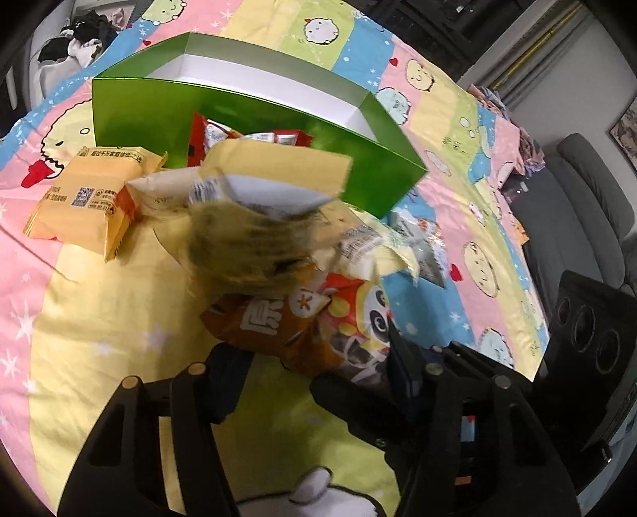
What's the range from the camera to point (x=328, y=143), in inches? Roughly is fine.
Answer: 6
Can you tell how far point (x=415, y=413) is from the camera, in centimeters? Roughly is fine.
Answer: 7
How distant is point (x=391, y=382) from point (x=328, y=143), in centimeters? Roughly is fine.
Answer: 15
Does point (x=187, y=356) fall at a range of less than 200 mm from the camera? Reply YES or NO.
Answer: YES.
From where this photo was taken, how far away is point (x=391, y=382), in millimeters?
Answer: 84
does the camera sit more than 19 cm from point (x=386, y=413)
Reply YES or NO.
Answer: NO.
